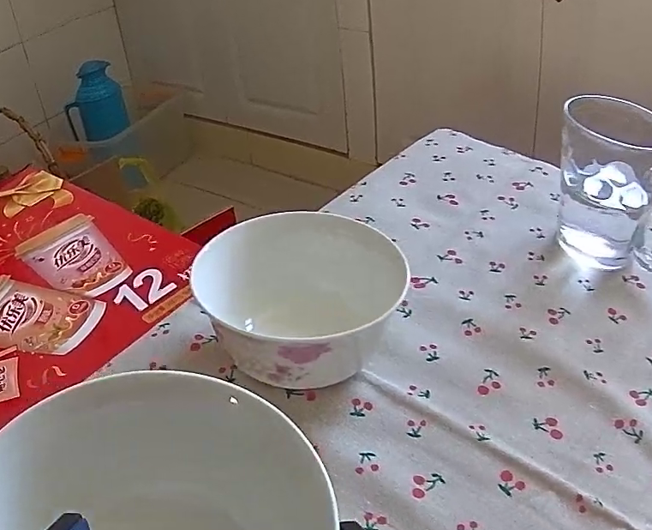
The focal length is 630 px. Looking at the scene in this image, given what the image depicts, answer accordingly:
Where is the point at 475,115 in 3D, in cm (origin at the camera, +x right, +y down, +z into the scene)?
(31.1, -31.2, 127.1)

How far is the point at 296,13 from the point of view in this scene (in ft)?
4.588

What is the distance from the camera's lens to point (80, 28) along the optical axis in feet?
5.440

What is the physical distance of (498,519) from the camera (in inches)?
10.47

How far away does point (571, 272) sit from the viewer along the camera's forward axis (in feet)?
1.358

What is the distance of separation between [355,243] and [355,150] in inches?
47.03

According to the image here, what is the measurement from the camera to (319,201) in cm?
157.8

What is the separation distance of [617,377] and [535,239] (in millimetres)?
134

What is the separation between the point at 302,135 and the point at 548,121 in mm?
650

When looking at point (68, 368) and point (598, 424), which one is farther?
point (68, 368)

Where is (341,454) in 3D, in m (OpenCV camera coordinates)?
(0.009, 0.090, 0.296)

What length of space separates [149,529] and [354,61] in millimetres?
1343

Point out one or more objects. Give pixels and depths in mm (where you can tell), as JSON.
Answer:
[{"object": "smaller flowered bowl", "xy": [301, 302], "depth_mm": 374}, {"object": "glass mug", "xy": [613, 181]}]

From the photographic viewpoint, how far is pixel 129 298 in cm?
44.2

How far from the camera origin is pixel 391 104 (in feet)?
4.556

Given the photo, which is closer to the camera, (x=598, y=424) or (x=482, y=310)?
(x=598, y=424)

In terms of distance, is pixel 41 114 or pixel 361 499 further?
pixel 41 114

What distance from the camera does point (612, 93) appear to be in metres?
1.055
